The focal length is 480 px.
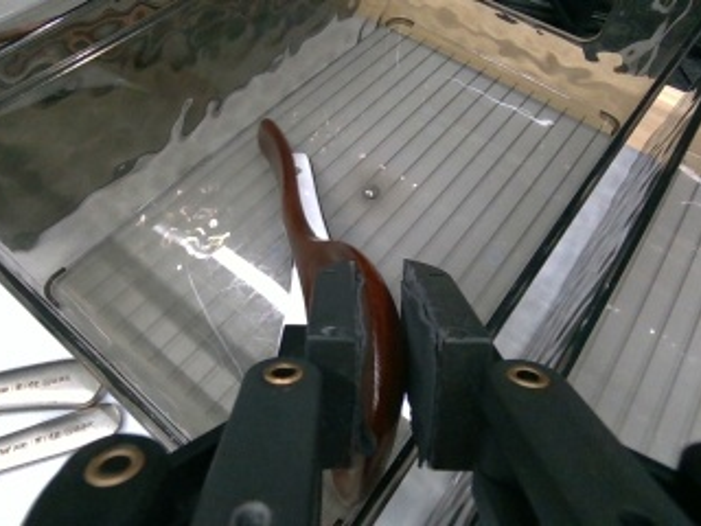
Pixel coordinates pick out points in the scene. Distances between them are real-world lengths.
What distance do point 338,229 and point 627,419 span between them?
5.23 inches

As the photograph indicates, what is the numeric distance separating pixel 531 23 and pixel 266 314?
0.20 metres

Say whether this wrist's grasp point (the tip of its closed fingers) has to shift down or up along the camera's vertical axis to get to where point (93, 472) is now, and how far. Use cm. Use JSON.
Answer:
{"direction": "down", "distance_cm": 1.7}

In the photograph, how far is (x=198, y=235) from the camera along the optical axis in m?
0.21

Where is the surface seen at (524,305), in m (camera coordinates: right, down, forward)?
(0.070, 0.017, 0.195)

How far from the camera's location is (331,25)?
0.27 m

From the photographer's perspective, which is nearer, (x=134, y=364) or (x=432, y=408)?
(x=432, y=408)

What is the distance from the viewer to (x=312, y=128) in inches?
9.59

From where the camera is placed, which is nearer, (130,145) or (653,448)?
(653,448)

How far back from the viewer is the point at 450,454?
0.238ft

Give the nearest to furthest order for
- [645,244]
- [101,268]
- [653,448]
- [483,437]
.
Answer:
[483,437] → [653,448] → [101,268] → [645,244]

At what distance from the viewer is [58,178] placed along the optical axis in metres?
0.19

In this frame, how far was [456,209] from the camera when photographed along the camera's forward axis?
218 mm

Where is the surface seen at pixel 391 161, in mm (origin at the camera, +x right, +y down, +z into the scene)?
(20, -50, 234)

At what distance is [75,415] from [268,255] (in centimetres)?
9.2

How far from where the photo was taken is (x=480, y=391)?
0.229ft

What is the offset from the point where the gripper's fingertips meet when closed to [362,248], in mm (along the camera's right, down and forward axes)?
(1, -13, 94)

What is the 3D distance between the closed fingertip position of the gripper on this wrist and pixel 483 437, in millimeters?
49

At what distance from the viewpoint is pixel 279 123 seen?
24.4cm

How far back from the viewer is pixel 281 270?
0.651ft

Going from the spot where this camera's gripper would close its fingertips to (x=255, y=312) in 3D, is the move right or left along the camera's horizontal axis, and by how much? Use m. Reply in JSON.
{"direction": "left", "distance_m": 0.042}

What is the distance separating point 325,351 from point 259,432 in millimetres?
19

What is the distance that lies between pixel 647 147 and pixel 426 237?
5.00 inches

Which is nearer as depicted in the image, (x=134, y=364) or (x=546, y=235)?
(x=134, y=364)

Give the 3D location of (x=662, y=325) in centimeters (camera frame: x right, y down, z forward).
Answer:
(12.5, 2.5, 19.6)

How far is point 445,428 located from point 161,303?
14.7cm

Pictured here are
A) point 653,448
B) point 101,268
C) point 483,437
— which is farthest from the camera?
point 101,268
